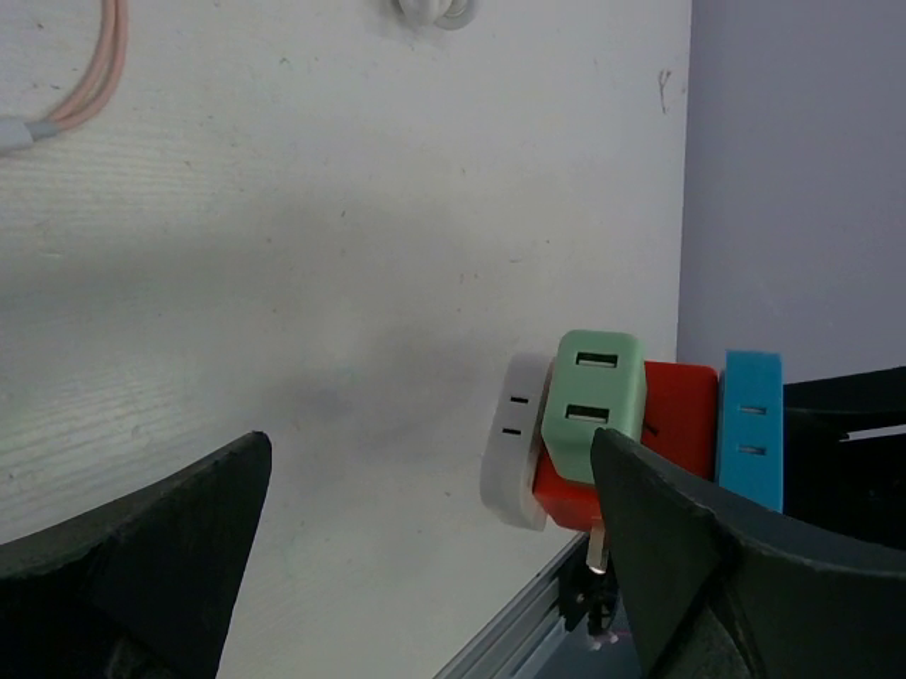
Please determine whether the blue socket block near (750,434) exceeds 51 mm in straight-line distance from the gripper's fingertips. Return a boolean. true
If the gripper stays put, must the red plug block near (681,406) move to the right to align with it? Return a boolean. false
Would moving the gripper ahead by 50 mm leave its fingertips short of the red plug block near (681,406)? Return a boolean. false
